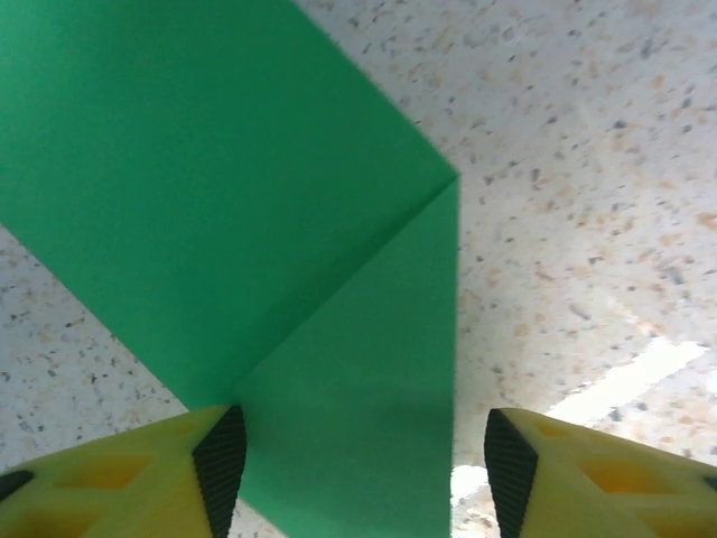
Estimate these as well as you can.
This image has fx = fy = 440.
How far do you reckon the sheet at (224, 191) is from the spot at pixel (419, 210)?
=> 5.5 centimeters.
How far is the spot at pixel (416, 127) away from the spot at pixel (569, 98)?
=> 4.3 centimeters.
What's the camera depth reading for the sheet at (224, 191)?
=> 12.3 centimeters.
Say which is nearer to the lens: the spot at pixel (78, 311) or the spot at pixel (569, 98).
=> The spot at pixel (569, 98).
